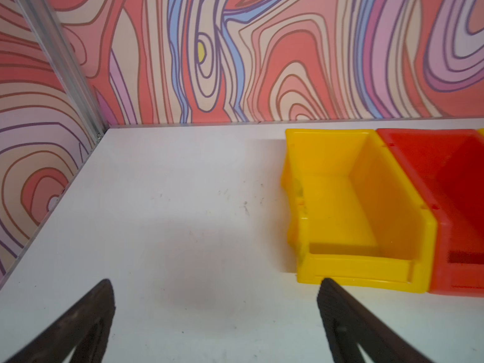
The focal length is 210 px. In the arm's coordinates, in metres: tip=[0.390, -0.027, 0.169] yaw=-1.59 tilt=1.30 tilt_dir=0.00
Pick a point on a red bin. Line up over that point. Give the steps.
Red bin: at (460, 172)
Where the gripper would land: (223, 361)
Gap right in the image ~ 0.320 m
Gap up in the image ~ 0.167 m
Image right, in the arm's axes = (cos(yaw), sin(yaw)) = (cos(-1.59), sin(-1.59)) = (-0.019, -1.000)
Image up, in the arm's axes = (-sin(yaw), cos(yaw)) = (1.000, -0.019)
Move = gap right * image right + gap up * image up = 0.320 * (-0.019, -1.000) + 0.167 * (1.000, -0.019) = (0.161, -0.323) m
Target = tip + move = (0.390, -0.027) + (0.161, -0.323) = (0.551, -0.350) m
Distance to move = sqrt(0.161**2 + (-0.323)**2) = 0.361 m
Already lined up (within 0.02 m)? 0.361 >= 0.02, so no
